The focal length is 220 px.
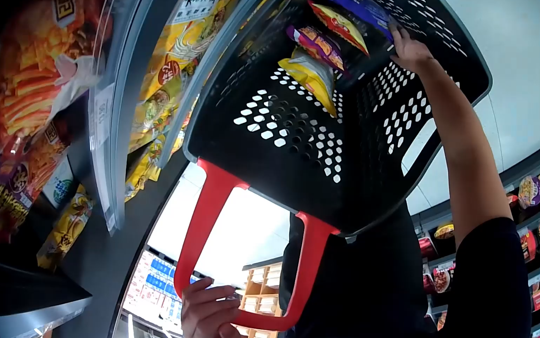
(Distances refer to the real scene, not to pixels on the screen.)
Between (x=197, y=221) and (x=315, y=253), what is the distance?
0.23 metres

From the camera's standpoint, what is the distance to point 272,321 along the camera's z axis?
27.7 cm

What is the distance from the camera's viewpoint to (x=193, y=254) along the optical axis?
11.45 inches

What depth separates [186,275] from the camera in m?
0.27

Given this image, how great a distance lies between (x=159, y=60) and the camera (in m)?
0.23

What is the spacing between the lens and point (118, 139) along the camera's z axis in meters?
0.25

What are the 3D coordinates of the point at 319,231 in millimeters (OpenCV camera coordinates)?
(96, 122, 402)

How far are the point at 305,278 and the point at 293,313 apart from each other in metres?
0.07

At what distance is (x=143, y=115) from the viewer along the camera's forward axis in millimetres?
349

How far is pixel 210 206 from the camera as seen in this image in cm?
33.4

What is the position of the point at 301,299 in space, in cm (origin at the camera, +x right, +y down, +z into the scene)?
(5.1, 22.9, 32.9)

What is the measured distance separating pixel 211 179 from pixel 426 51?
510 mm

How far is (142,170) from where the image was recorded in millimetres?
571

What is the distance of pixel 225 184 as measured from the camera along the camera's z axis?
365 mm

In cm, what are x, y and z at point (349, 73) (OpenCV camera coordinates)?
(28.1, -35.6, 69.7)
